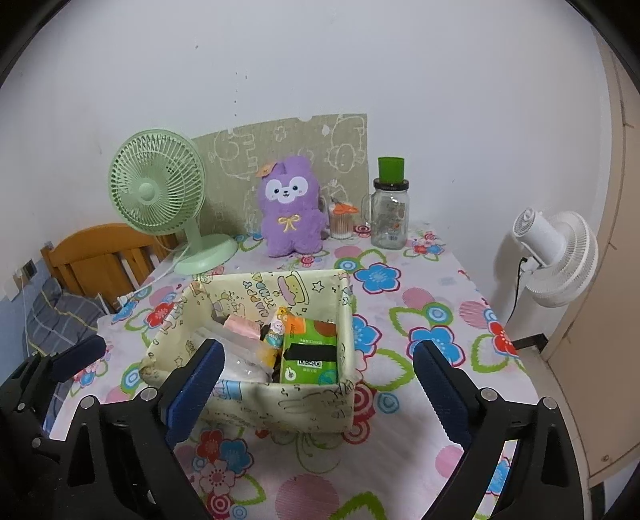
farther from camera (the purple plush bunny vs the pale yellow cartoon-print box)	The purple plush bunny
width of the purple plush bunny in scene	122 millimeters
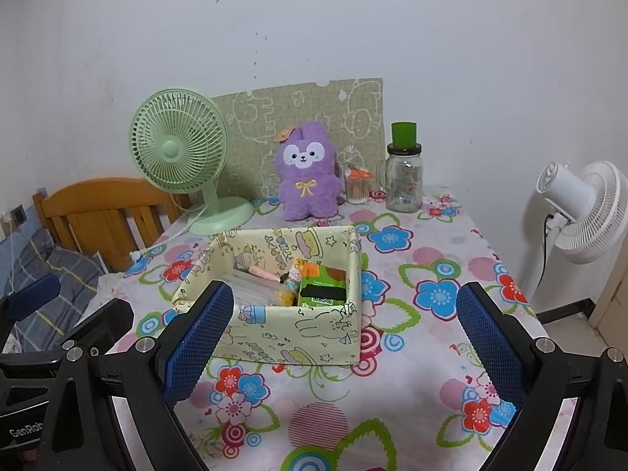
farther from camera (the purple plush bunny vs the pale yellow cartoon-print box)	The purple plush bunny
